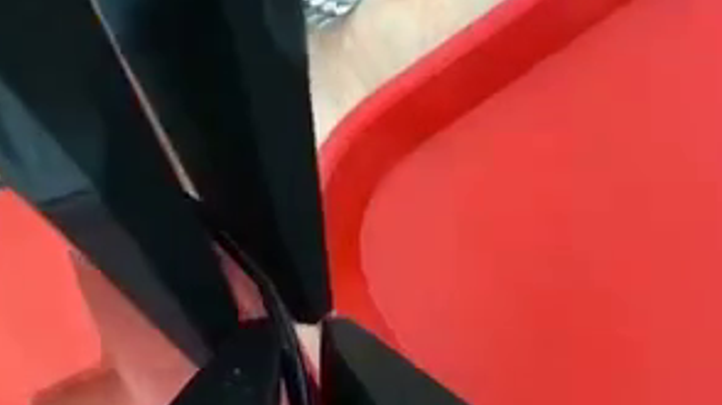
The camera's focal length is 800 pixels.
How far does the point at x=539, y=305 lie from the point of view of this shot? 290mm
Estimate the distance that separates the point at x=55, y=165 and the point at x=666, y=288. 232mm
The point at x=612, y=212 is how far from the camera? 294mm
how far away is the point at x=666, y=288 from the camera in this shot 279mm
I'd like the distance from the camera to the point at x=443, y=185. 318mm
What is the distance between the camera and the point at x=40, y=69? 89mm
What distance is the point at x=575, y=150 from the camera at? 307mm
